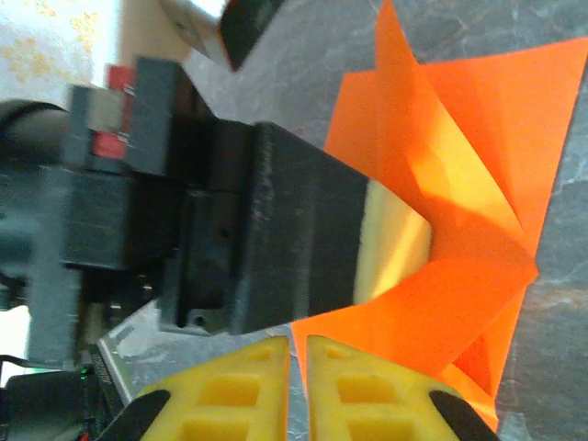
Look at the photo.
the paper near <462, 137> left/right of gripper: Right
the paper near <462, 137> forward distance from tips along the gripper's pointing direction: 5 centimetres
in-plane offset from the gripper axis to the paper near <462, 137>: Right: 5 centimetres and up: 4 centimetres
